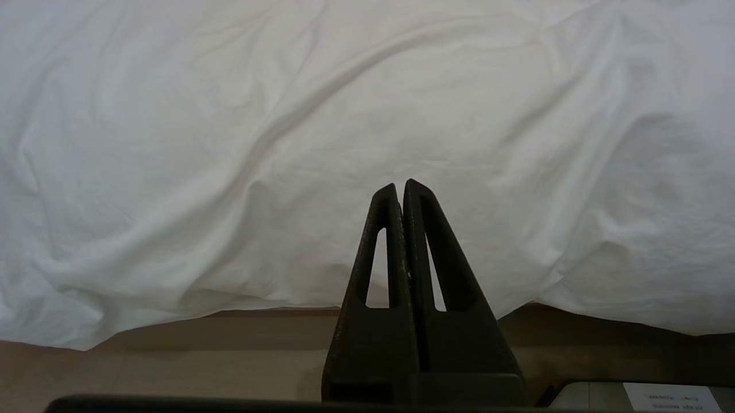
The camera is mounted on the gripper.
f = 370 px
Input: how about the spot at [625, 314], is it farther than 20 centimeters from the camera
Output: yes
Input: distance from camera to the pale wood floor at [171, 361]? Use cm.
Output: 75.4 centimeters or so.
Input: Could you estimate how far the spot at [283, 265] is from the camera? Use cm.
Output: 35.1 centimeters.
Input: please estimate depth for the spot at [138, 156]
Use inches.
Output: That's 11.9 inches.
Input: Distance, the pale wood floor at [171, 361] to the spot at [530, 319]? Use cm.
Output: Straight line: 72.9 centimeters.
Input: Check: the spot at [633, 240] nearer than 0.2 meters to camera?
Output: no
